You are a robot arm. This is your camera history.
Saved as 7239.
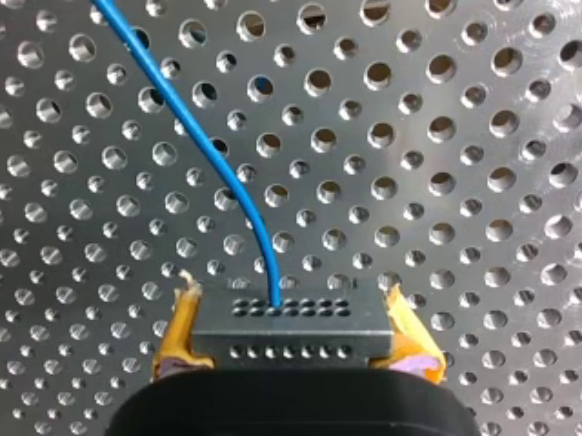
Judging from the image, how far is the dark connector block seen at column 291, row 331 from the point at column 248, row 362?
11 millimetres
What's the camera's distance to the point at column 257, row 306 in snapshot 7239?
120 millimetres
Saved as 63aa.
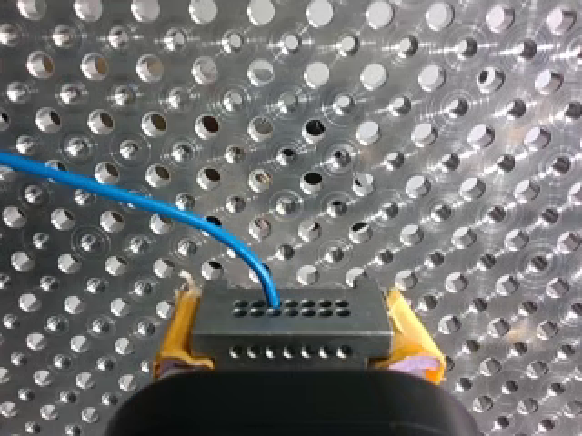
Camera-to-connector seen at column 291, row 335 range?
109 millimetres
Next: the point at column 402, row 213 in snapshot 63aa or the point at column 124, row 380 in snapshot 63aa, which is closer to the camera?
the point at column 402, row 213 in snapshot 63aa
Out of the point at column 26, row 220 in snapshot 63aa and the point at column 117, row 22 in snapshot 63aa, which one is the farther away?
the point at column 26, row 220 in snapshot 63aa
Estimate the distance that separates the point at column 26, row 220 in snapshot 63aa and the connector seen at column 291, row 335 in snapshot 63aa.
158 millimetres
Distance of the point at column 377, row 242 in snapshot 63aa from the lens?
220 millimetres
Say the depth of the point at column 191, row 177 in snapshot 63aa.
213 millimetres
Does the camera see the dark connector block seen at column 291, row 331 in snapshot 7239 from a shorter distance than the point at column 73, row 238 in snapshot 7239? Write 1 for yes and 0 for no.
1
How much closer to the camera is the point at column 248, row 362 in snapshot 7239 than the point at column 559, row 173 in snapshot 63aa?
95 millimetres
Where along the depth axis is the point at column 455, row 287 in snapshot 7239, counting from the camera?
216 millimetres
